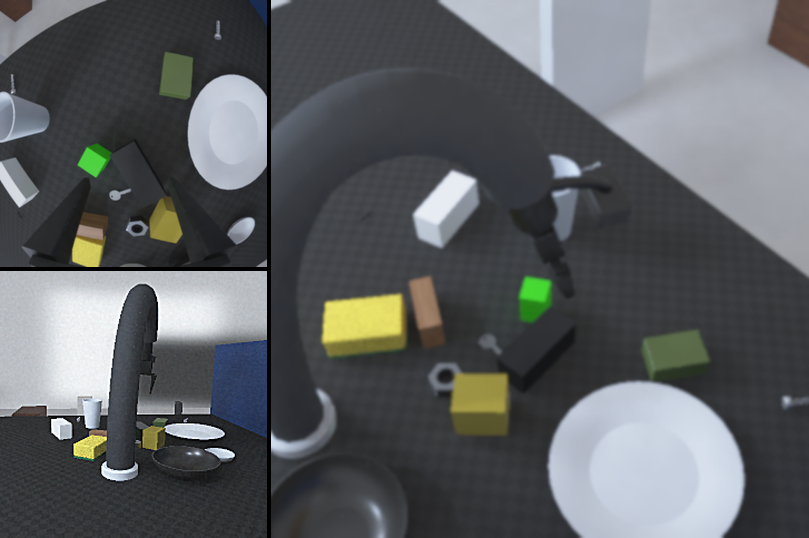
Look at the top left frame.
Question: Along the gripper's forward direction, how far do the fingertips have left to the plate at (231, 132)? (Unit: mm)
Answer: 142 millimetres along the approach axis.

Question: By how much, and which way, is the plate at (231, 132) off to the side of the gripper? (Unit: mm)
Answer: 199 millimetres to the right to line up with the plate at (231, 132).

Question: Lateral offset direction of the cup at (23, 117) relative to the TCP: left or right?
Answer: Should be left.

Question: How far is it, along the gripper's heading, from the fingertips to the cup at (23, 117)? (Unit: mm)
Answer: Something like 97 millimetres.

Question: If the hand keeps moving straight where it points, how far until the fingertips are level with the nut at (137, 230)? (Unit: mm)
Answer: Roughly 103 millimetres ahead of the tips.

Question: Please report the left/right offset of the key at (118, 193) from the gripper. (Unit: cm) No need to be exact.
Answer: Estimate: 2 centimetres to the left.

